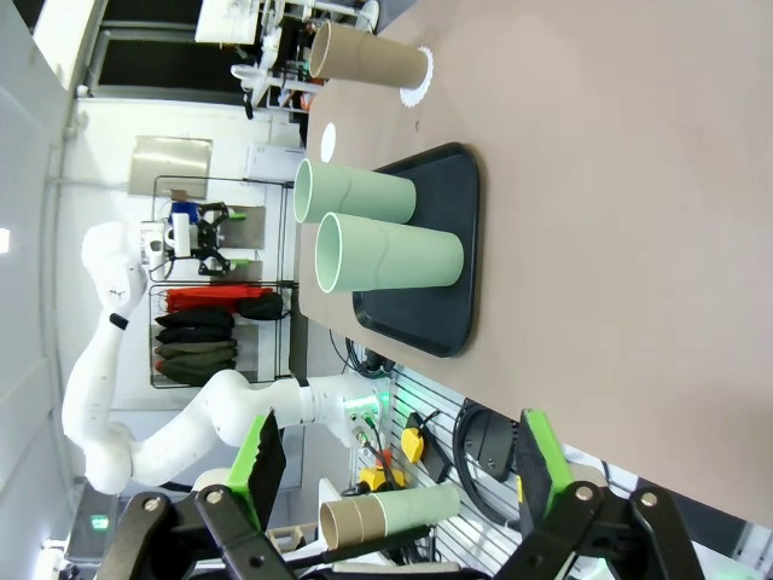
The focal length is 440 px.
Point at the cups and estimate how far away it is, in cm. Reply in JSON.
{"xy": [388, 253], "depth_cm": 45.7}
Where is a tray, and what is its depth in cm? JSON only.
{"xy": [464, 199], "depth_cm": 50.7}
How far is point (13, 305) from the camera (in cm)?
248.5
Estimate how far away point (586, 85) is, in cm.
33.8
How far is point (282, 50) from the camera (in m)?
2.732
